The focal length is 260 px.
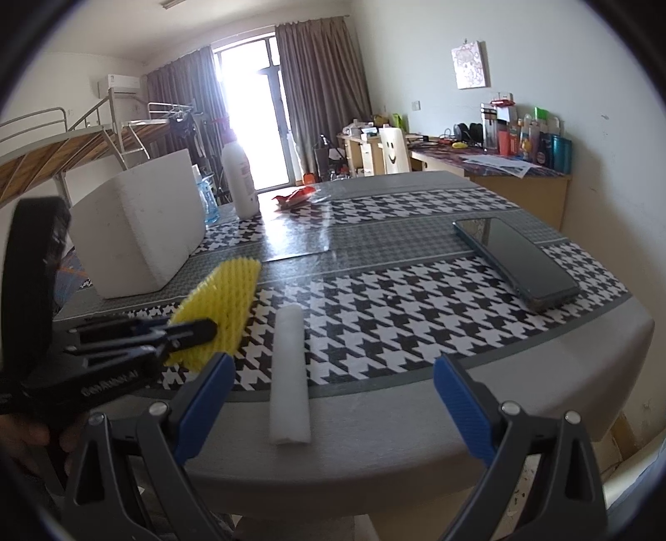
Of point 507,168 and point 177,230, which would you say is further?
point 507,168

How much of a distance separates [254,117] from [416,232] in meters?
3.942

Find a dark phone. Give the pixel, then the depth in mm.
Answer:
(516, 258), 199 mm

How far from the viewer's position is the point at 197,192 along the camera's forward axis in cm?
36.3

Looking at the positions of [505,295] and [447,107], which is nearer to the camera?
[505,295]

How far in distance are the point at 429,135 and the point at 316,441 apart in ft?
7.277

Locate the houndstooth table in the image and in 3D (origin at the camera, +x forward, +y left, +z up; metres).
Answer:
[416,291], at (0.205, -0.069, -0.007)

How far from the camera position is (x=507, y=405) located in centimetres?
6.3

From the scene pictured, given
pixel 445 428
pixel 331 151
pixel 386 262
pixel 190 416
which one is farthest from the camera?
pixel 331 151

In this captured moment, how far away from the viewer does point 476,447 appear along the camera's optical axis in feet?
0.199

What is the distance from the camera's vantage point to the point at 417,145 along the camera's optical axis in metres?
0.994

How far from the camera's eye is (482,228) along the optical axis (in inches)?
10.06

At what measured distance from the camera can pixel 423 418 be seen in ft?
0.386

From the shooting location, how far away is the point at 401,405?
5.03 inches

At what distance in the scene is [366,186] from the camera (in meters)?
0.493

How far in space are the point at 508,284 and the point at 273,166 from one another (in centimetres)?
401.6

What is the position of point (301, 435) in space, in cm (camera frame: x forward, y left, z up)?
(11.5, 1.7, -7.9)

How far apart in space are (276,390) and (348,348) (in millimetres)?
56

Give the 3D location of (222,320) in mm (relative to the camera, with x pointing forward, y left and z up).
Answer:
(174, 81, -27)
